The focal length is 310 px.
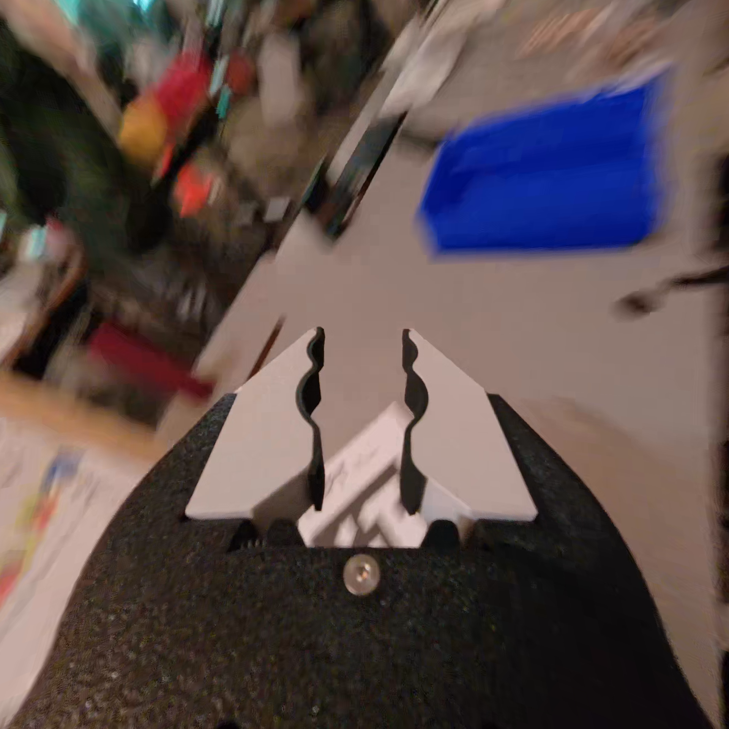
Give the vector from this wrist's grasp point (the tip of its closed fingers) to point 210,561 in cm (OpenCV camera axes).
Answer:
(-2.7, 4.9, -9.8)

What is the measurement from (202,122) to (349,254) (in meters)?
1.740

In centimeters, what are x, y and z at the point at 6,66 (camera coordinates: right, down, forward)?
(-110.3, -91.8, 94.3)

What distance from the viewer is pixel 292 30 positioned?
2579 mm

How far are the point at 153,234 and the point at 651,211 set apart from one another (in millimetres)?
1601

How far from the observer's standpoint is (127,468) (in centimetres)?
37.2

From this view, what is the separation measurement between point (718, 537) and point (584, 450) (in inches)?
4.14

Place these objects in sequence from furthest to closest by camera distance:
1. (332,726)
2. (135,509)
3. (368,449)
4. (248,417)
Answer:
(368,449), (248,417), (135,509), (332,726)

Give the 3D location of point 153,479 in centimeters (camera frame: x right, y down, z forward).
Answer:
(-4.7, 2.6, 6.9)

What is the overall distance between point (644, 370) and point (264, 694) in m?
0.426

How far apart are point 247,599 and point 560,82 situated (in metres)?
0.935

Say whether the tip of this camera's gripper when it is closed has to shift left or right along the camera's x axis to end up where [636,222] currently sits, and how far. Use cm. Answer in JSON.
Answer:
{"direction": "right", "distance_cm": 33.7}

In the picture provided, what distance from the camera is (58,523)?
34.1 centimetres

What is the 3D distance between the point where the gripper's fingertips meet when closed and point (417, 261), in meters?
0.428

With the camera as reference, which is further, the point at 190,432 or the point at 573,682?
the point at 190,432

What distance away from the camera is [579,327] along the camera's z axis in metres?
0.375

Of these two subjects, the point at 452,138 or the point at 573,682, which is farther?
the point at 452,138

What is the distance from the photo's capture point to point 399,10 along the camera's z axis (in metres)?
2.992

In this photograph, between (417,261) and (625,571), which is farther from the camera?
(417,261)

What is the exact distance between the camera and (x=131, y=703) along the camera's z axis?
0.038 metres

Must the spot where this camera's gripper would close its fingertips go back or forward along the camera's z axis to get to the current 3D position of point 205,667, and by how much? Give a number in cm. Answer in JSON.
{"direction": "back", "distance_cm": 11.2}

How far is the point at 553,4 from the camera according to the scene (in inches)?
30.39

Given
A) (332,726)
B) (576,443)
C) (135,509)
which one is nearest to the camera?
(332,726)

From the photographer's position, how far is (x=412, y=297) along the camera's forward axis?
49.9cm

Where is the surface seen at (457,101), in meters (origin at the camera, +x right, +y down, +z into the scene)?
(0.224, -0.634, 0.739)

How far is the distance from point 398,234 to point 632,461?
0.493 metres

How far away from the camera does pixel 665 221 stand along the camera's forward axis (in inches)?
15.85
